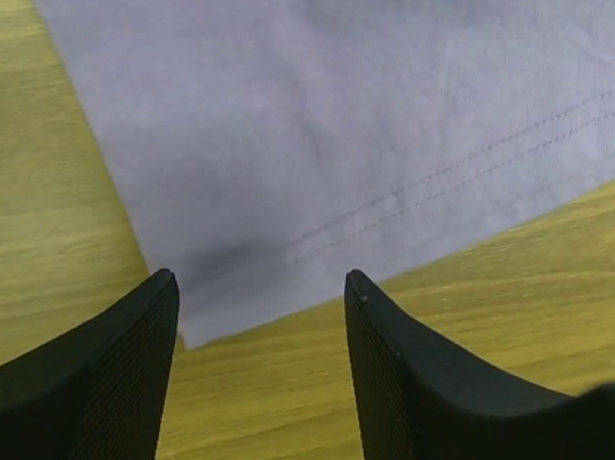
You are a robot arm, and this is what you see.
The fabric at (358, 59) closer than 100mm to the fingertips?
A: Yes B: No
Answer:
A
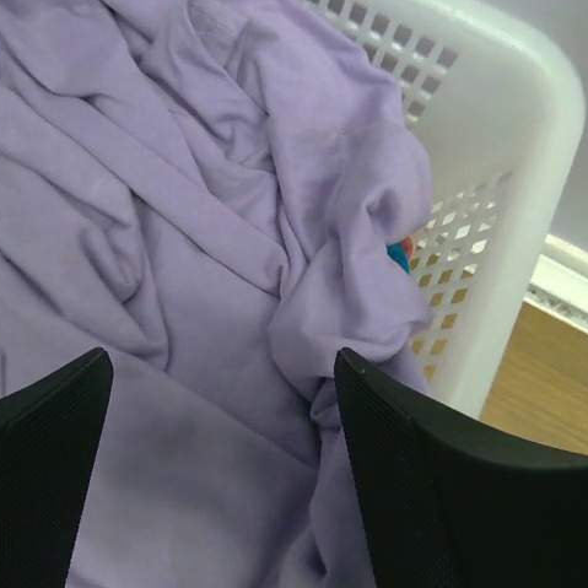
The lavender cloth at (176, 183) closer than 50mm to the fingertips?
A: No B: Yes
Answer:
A
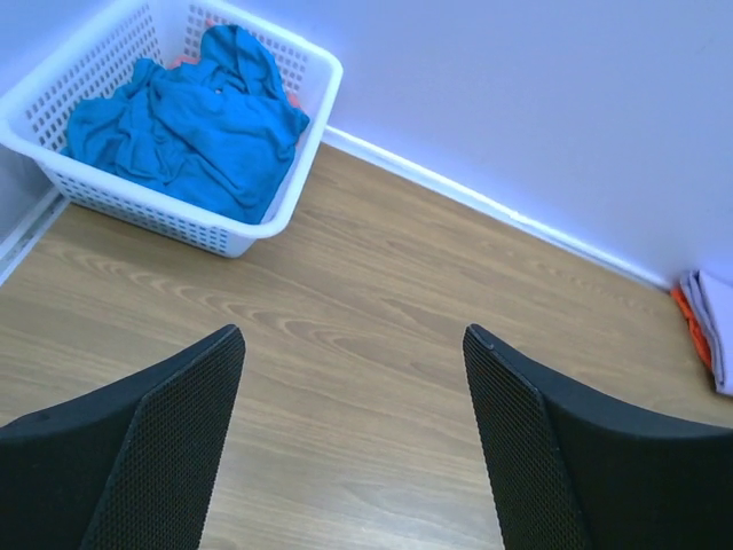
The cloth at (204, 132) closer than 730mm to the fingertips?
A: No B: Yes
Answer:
B
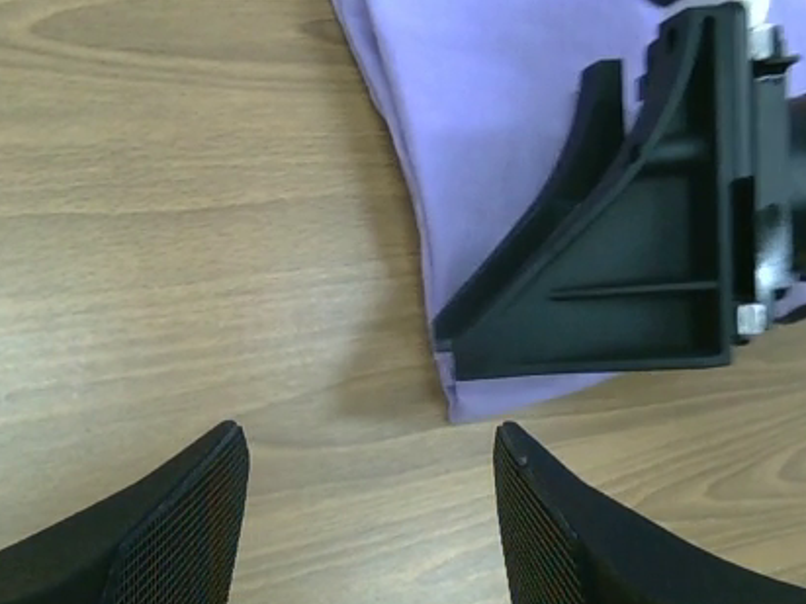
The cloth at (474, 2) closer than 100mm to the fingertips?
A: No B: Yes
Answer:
A
